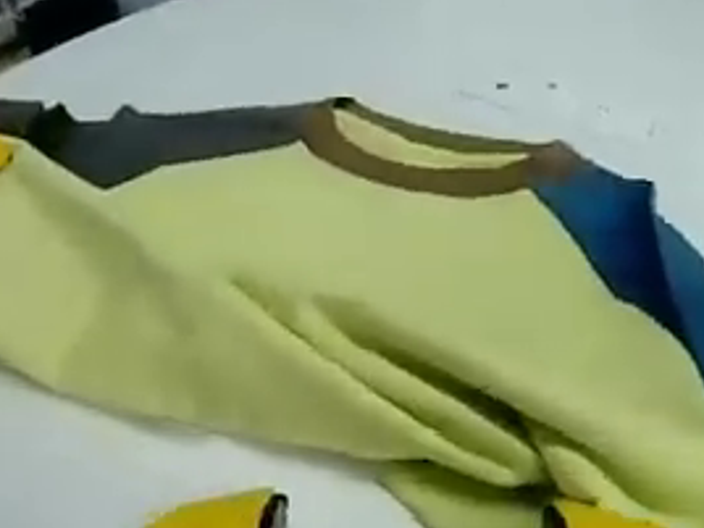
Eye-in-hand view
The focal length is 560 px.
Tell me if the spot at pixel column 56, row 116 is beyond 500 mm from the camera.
No.
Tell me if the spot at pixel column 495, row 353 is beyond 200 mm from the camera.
No.
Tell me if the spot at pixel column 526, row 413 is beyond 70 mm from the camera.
Yes.
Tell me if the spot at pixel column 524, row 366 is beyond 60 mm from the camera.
Yes.
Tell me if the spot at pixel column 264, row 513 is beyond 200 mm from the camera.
No.
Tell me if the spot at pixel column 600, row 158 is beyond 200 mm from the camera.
Yes.
